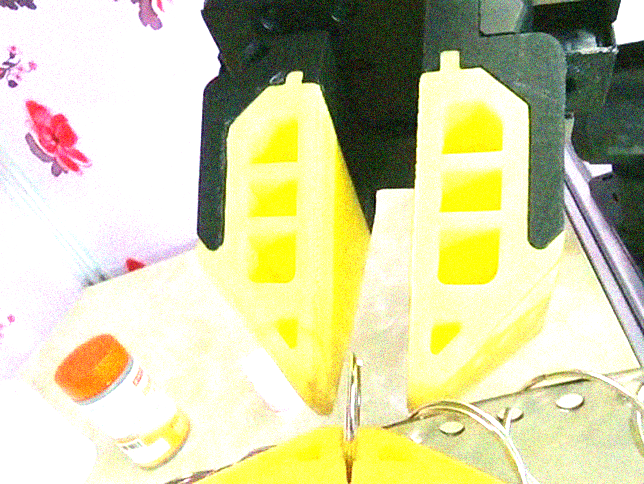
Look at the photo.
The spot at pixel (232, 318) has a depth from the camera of 579mm.
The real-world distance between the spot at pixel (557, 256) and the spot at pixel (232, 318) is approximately 515mm.
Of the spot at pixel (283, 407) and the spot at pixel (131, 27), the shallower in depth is the spot at pixel (283, 407).
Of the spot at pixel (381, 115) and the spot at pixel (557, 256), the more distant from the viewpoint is the spot at pixel (381, 115).
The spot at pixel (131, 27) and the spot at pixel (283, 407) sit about 531mm from each other.
